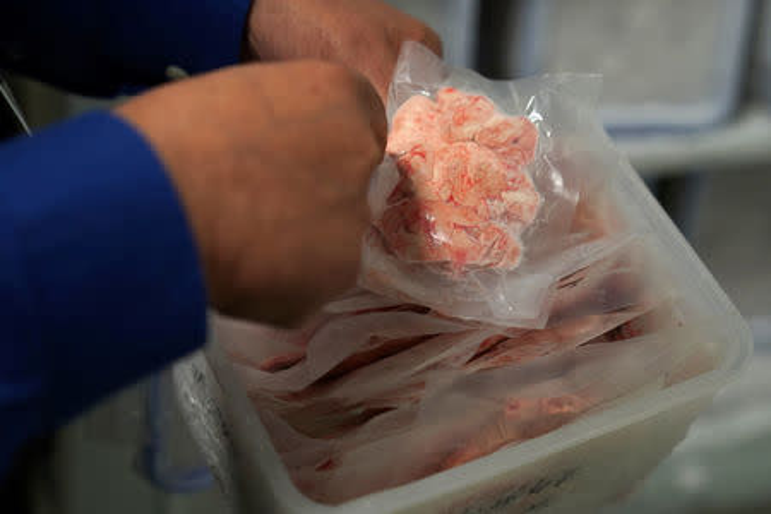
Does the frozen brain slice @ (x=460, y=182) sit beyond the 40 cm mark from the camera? yes
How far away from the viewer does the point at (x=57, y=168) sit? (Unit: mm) about 580 mm
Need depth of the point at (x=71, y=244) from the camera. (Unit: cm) about 57.5 cm
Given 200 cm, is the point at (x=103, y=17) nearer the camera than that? yes
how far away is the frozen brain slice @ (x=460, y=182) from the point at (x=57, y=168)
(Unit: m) about 0.204 m
